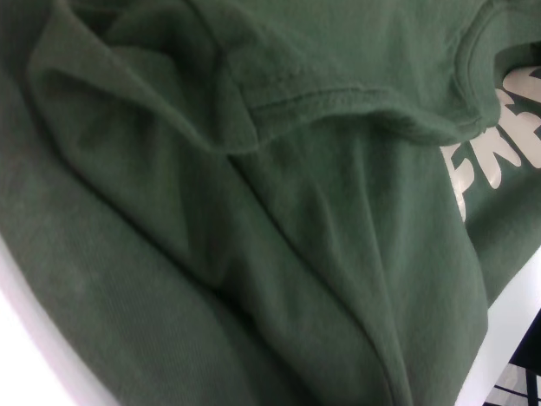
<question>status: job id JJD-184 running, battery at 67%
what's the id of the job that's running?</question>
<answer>the running job's id is JJD-184.</answer>
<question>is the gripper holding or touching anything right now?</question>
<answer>i can't see any gripper fingers in the photo, so i can't tell if it's holding or touching anything.</answer>
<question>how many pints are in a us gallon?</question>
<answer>8 pints</answer>
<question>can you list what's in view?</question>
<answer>green garment with pale lettering, white surface</answer>
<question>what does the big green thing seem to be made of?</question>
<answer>it looks like soft fabric, maybe cotton.</answer>
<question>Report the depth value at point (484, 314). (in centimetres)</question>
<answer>24.2</answer>
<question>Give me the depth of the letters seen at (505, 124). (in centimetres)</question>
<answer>31.6</answer>
